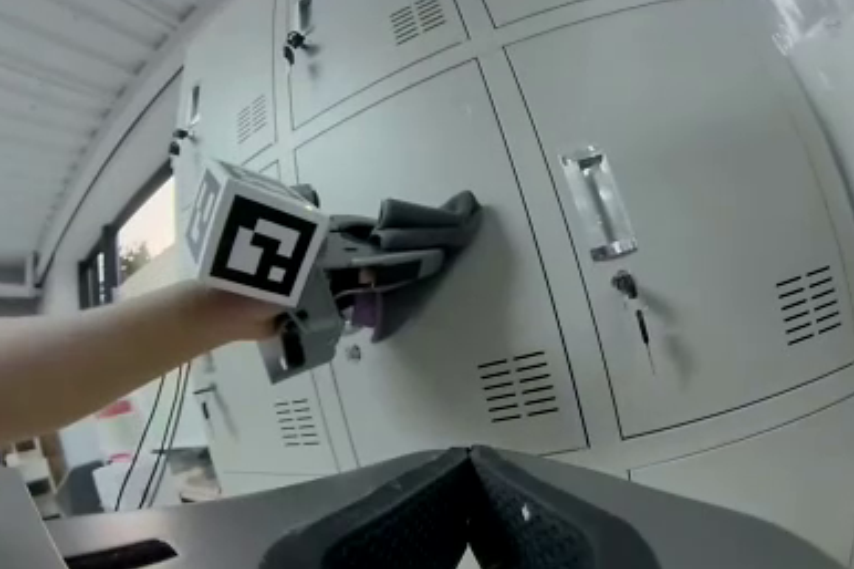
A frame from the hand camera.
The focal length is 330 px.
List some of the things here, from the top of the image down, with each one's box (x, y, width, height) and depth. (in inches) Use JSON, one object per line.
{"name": "grey metal locker", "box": [294, 62, 290, 403], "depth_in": 12.4}
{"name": "white cube with marker", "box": [181, 162, 146, 146], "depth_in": 6.7}
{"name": "white panel", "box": [195, 343, 141, 146], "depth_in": 16.0}

